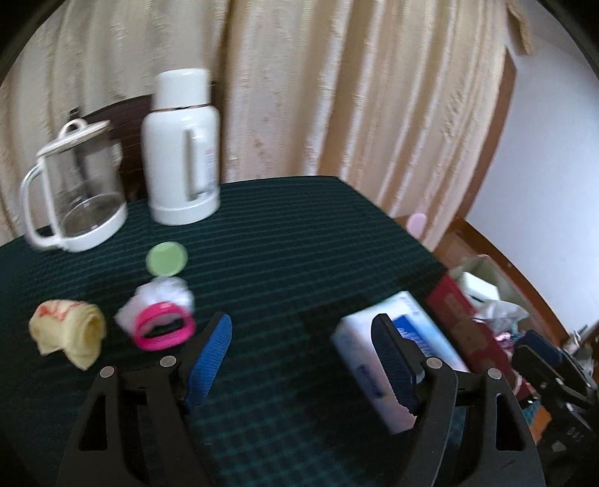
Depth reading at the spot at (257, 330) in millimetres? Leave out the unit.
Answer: 230
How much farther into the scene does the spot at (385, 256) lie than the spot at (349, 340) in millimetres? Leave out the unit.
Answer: 164
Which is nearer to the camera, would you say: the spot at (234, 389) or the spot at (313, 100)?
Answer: spot at (234, 389)
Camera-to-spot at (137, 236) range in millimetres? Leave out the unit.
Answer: 297
